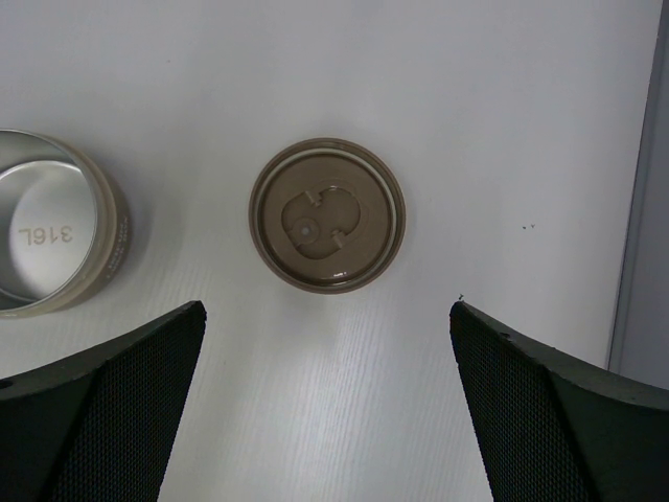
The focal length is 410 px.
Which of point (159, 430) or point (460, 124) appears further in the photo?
point (460, 124)

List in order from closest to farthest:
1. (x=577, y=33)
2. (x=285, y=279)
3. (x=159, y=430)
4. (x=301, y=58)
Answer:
(x=159, y=430) → (x=285, y=279) → (x=301, y=58) → (x=577, y=33)

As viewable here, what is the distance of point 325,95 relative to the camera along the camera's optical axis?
1.069 ft

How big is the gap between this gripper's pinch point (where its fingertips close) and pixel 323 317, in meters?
0.163

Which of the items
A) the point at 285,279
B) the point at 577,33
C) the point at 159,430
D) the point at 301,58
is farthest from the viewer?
the point at 577,33

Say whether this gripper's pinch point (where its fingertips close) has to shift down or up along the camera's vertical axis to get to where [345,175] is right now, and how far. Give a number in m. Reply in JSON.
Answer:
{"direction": "up", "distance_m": 0.080}

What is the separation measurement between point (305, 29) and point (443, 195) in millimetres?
174

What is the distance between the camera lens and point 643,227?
0.351 m

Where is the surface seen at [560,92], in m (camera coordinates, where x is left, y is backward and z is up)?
(-0.198, -0.354, 0.142)

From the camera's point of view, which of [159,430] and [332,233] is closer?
[159,430]

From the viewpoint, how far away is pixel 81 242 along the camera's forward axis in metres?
0.288

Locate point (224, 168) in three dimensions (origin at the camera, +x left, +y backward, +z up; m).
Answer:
(0.084, -0.310, 0.065)

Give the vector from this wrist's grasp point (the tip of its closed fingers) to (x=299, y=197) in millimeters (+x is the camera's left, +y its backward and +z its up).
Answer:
(22, -158, 63)

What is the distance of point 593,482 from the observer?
7.0 centimetres

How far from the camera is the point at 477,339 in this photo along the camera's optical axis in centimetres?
12.3

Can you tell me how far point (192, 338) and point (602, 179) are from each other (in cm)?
36.6

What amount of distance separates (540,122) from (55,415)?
38.6 centimetres

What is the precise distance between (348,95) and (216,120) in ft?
0.347

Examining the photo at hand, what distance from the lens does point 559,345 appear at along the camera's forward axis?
13.12 inches

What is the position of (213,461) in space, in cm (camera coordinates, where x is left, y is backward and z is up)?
(8.6, -29.0, -14.8)

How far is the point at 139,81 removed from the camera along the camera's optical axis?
1.010ft

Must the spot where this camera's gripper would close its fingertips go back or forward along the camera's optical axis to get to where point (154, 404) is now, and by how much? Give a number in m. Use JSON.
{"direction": "back", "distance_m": 0.042}

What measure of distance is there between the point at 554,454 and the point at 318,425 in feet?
0.800

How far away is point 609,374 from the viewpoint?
0.274ft

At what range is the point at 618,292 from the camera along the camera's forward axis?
345 mm

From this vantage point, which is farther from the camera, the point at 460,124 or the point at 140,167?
the point at 460,124

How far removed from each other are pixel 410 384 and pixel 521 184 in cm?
18.8
